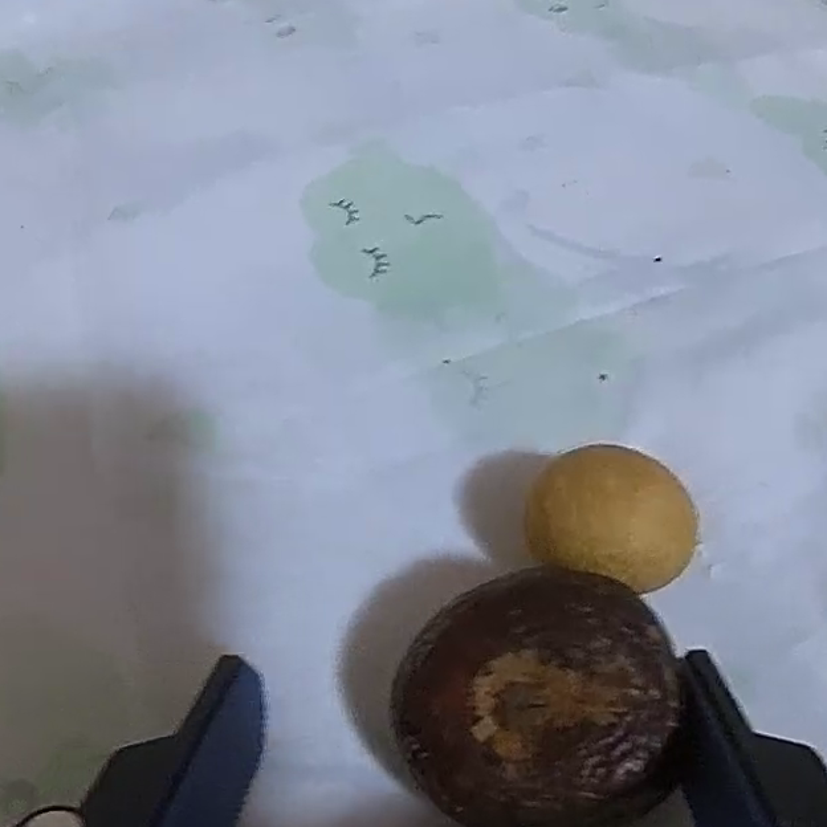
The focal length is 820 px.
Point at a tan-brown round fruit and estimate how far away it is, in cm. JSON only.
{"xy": [607, 508], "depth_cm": 12.2}
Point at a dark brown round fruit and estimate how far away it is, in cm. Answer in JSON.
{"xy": [534, 699], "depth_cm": 10.3}
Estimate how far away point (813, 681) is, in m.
0.124
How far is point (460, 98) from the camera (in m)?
0.233
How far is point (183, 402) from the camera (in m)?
0.161
